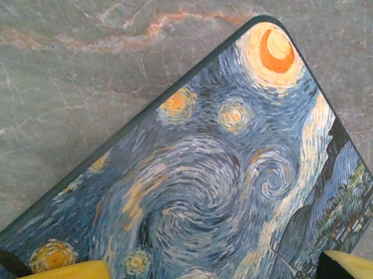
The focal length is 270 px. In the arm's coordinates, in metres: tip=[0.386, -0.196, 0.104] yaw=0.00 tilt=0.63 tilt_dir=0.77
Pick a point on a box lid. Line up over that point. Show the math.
Box lid: pixel (217, 178)
Going straight down, the gripper lands at: (192, 251)
Offset right in the image ≈ 0.012 m
Offset up in the image ≈ 0.029 m
Image right, in the arm's axes = (cos(yaw), sin(yaw)) = (cos(0.00), sin(0.00)) = (1.000, 0.000)
Image up, in the arm's axes = (-sin(yaw), cos(yaw)) = (0.000, 1.000)
Move = offset right * image right + offset up * image up = 0.012 * (1.000, 0.000) + 0.029 * (0.000, 1.000) = (0.012, 0.029) m
Target = tip + move = (0.386, -0.196) + (0.012, 0.029) = (0.398, -0.167) m
Distance to move = sqrt(0.012^2 + 0.029^2) = 0.031 m
Lined up to begin with (within 0.02 m)? 0.031 >= 0.02, so no
